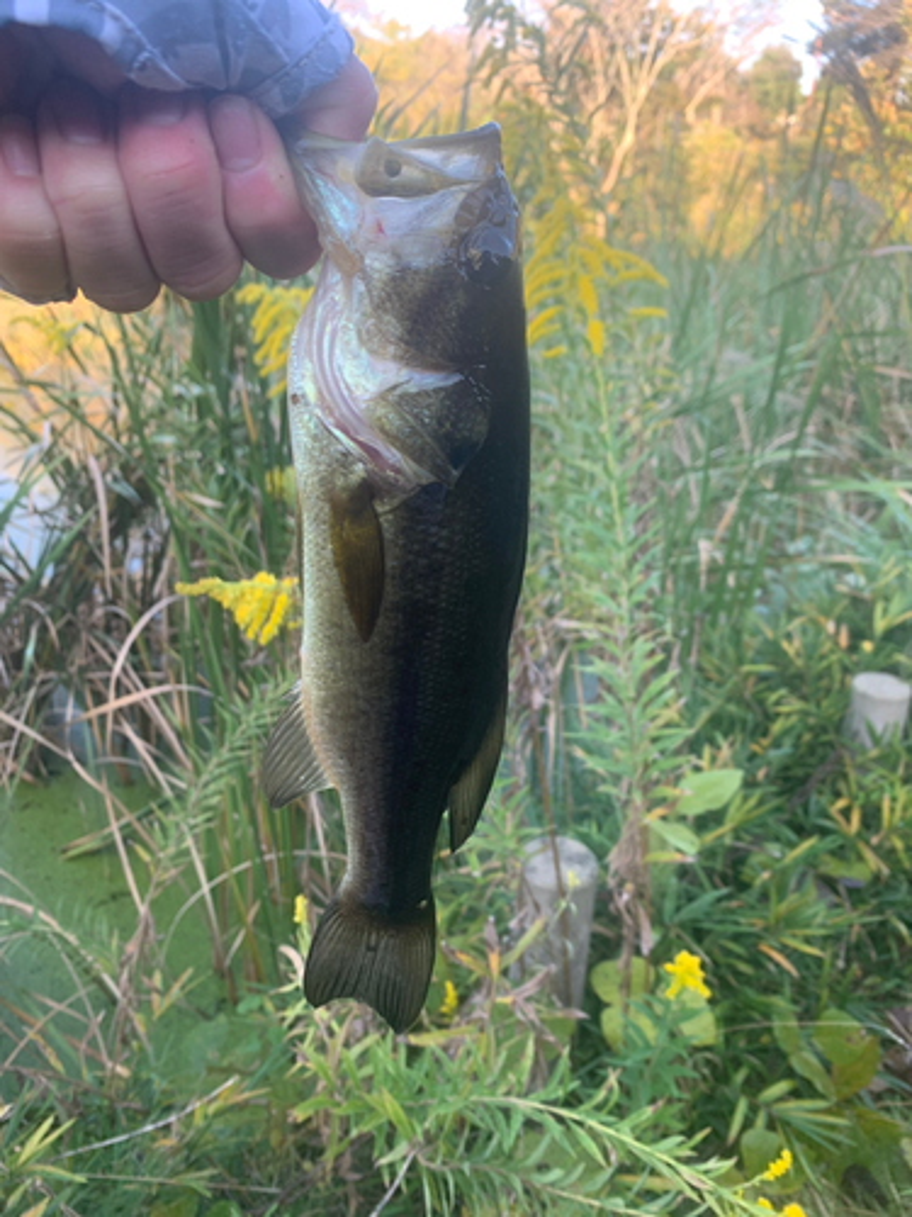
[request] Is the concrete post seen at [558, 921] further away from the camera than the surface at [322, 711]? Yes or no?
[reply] Yes.
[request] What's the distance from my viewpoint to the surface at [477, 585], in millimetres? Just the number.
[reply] 772
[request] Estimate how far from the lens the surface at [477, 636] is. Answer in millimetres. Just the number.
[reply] 790
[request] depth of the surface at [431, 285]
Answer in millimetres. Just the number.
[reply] 775
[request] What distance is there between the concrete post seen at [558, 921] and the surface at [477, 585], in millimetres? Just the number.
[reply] 703
